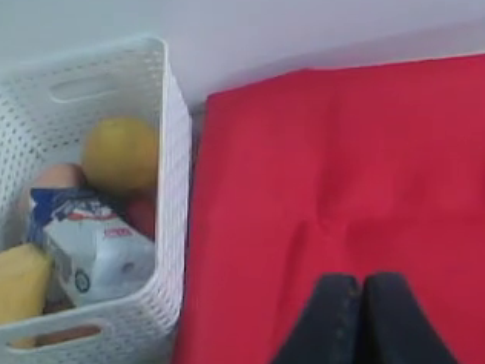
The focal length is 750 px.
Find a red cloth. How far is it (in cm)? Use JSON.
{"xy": [452, 197], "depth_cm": 49.9}
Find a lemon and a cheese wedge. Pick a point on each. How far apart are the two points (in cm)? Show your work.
Lemon: pixel (118, 155), depth ≈ 51.4 cm
Cheese wedge: pixel (3, 284), depth ≈ 44.6 cm
Offset across the image ≈ 8.5 cm
Depth offset = 51.4 − 44.6 = 6.8 cm
Distance = √(offset across the image² + depth offset²) = √(8.5² + 6.8²) = 10.9 cm
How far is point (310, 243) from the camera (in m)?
0.493
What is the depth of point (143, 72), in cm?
55.2
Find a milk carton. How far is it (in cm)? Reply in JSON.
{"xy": [92, 244], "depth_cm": 44.3}
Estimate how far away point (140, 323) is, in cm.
42.7
